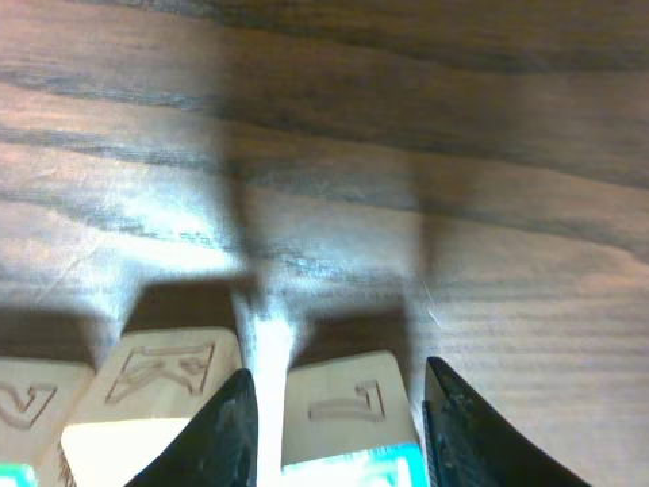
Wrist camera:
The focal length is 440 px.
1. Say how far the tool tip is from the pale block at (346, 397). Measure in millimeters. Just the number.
8
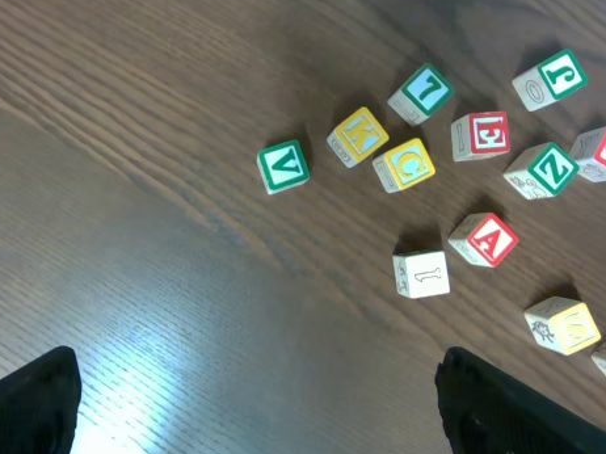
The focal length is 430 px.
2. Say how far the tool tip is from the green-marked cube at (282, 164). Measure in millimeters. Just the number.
223
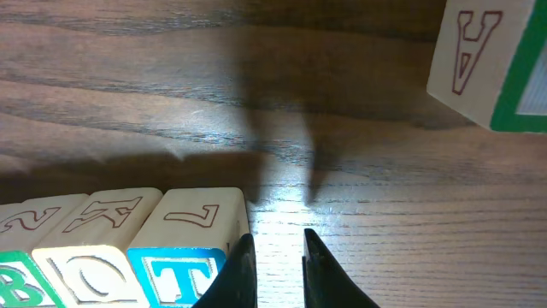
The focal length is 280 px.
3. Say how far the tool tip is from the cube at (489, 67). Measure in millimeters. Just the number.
79
